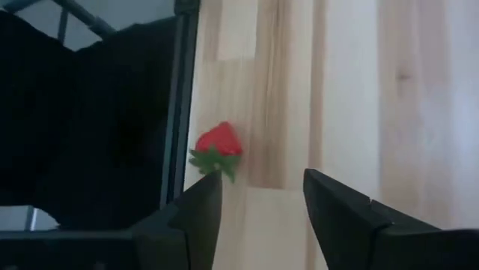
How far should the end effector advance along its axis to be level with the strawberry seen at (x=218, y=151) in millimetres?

Roughly 49 millimeters.

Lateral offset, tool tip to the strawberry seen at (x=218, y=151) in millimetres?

Estimate: 25 millimeters left.

